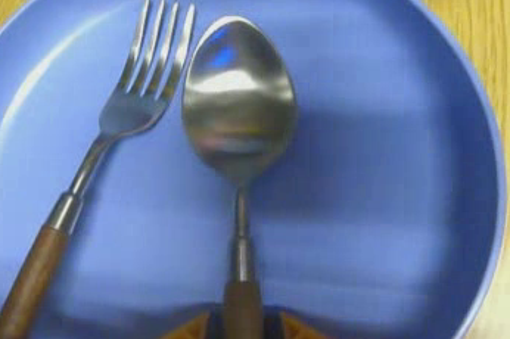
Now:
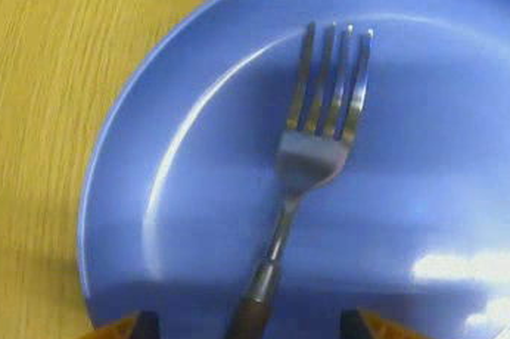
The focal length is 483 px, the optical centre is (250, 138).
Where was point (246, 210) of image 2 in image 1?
[81, 171]
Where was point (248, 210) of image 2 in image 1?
[82, 171]
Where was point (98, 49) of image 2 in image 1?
out of view
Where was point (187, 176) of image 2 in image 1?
[39, 140]
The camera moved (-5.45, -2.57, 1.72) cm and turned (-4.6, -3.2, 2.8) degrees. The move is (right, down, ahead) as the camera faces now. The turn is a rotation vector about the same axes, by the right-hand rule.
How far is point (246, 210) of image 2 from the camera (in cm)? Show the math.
Match in image 1: (81, 171)
Lens distortion: too large to triangulate
Depth ≈ 16.8 cm
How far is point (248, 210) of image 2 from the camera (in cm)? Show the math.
Match in image 1: (82, 171)
Lens distortion: too large to triangulate
Depth ≈ 16.8 cm
